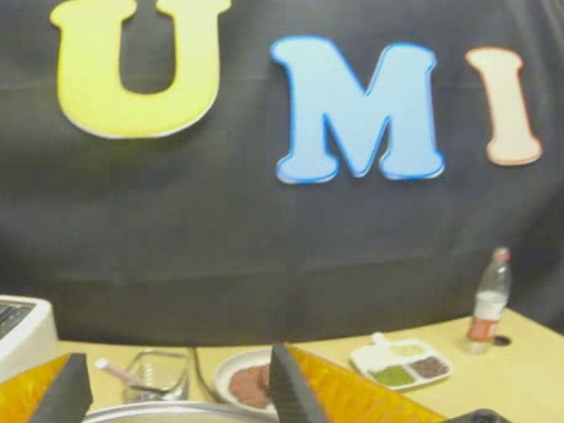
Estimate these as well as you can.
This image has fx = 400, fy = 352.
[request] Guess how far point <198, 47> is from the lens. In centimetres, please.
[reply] 66.3 cm.
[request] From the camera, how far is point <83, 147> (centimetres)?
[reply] 62.7 cm.
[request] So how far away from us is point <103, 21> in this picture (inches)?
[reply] 24.1 in.
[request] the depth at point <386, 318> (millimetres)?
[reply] 812 mm.
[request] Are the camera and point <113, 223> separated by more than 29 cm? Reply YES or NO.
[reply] YES.
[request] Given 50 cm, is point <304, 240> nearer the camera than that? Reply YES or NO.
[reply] NO.
